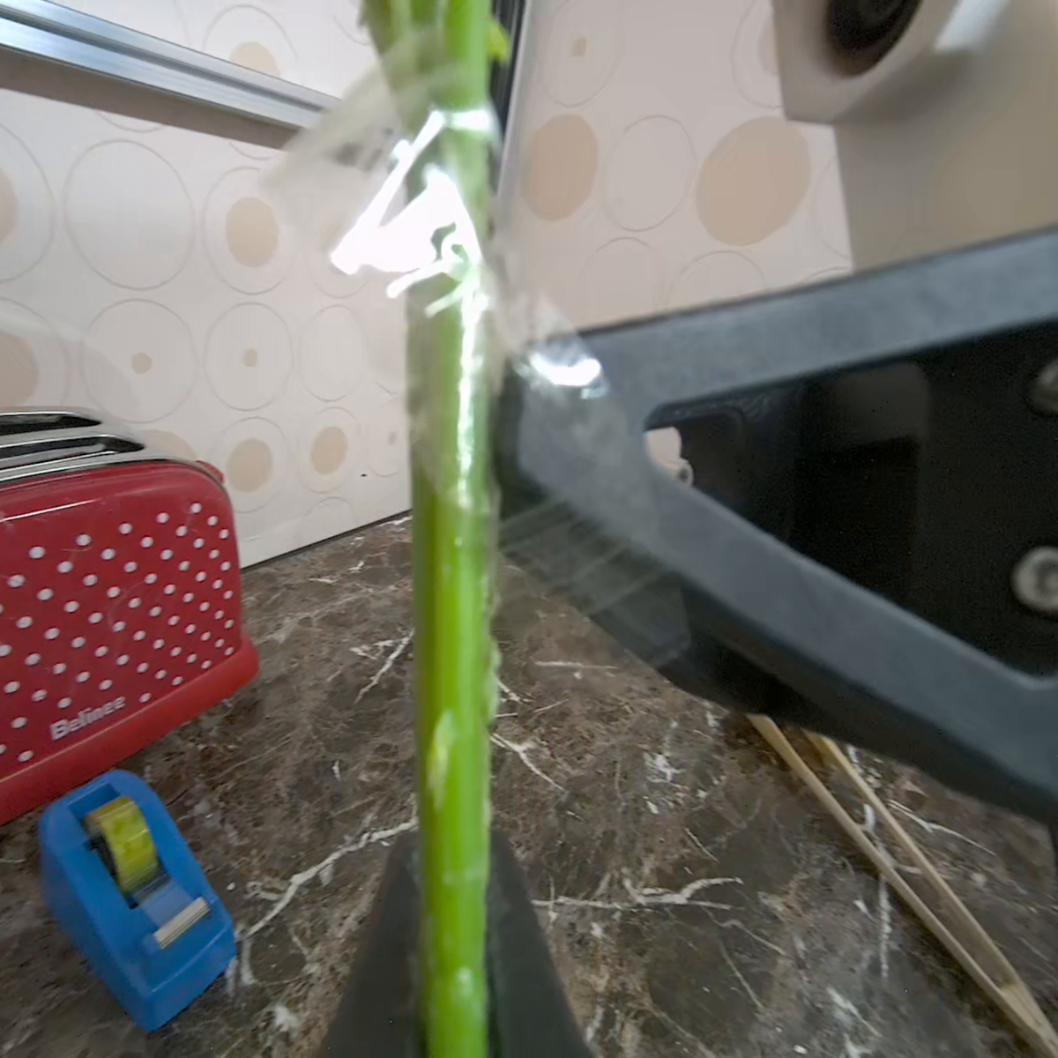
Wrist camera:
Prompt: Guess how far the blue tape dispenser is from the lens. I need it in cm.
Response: 30.1

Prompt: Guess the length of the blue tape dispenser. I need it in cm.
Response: 12.1

